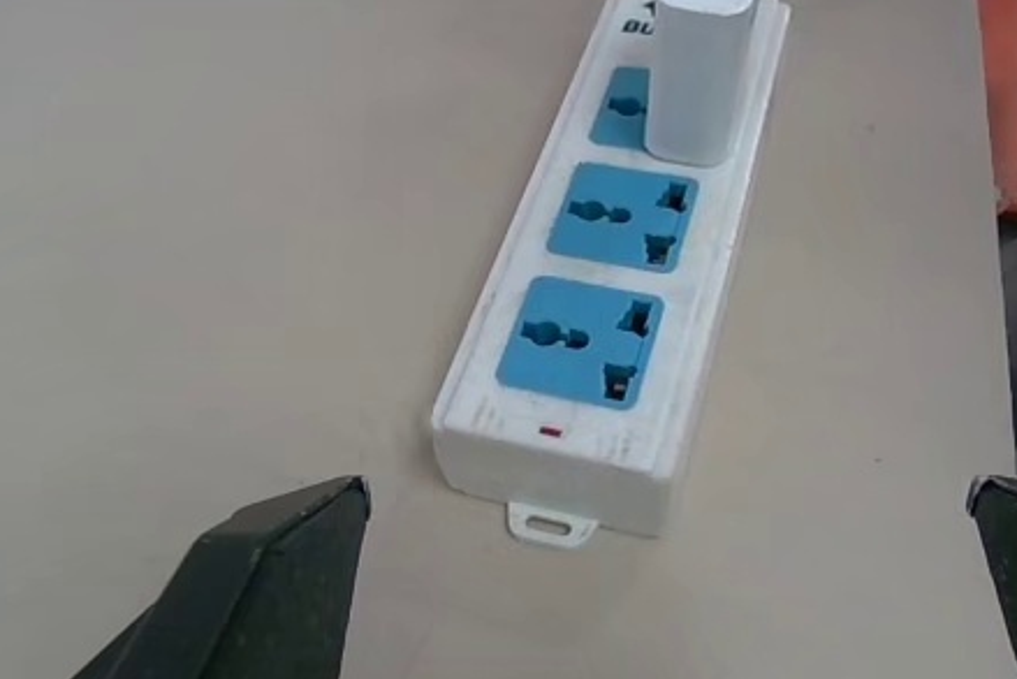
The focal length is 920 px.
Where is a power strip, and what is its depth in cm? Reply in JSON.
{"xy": [573, 390], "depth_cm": 21.6}
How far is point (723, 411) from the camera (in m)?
0.25
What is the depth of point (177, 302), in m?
0.28
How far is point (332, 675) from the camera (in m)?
0.09
